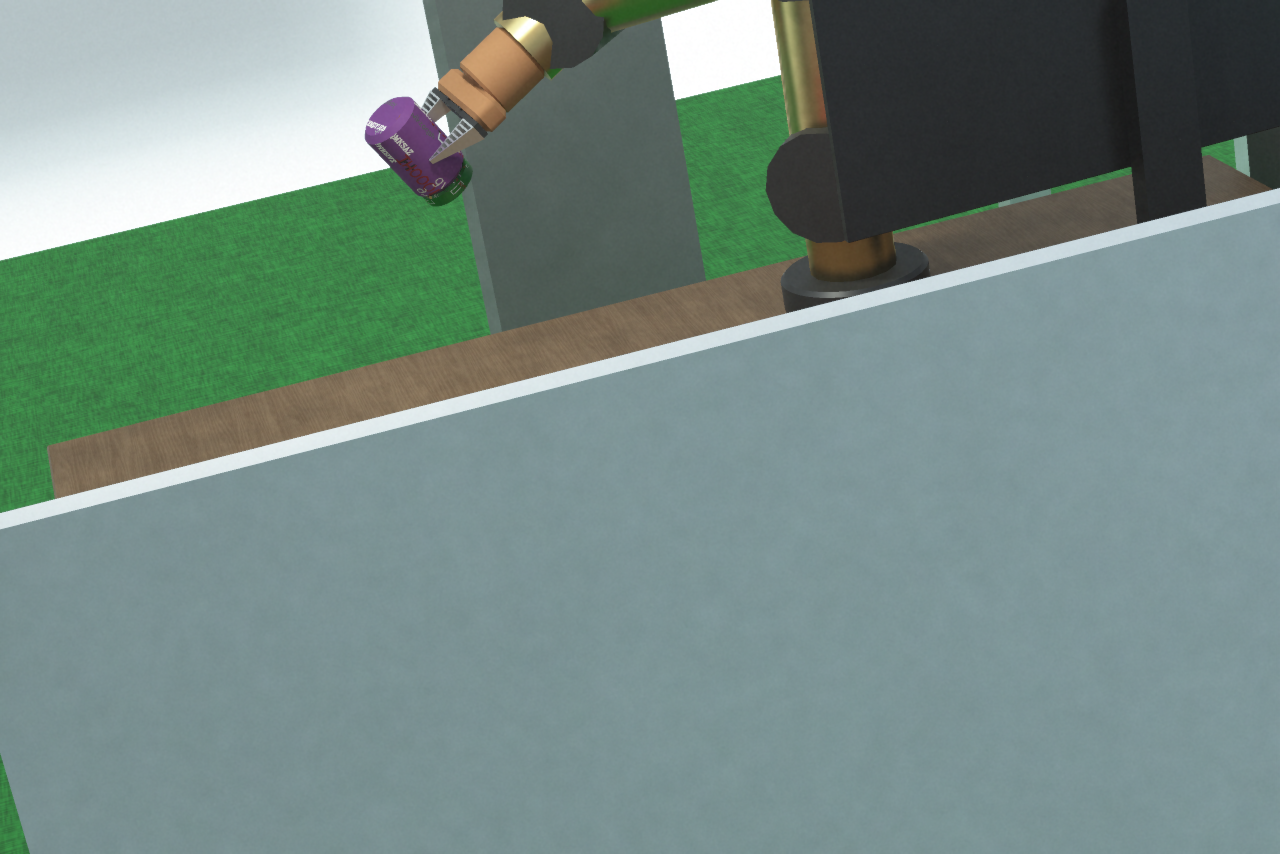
For this image, determine the depth of the jar near 413,149. Report lengths in metres. No need to be exact.
Answer:
2.6
Verify: the spot at 1053,687 has smaller depth from the camera than the spot at 1220,131. (Y/N)
Answer:
Y.
Compute the norm of the vector from the jar near 413,149 to the spot at 821,211. Report lengths in metres. No need to be exact.
Answer:
0.4
Looking at this photo, what's the depth of the spot at 334,498 in metres? No need to be exact.
Answer:
1.3
how about the spot at 449,96, is it farther than 4 m from the camera
(Y/N)
Answer:
N.
Tell me how far it is between the spot at 988,114 and the spot at 449,96. Report lengths in metres. No need to be exact.
Answer:
0.6
Less than 4 m from the camera: is that where the spot at 988,114 is? (Y/N)
Answer:
Y.
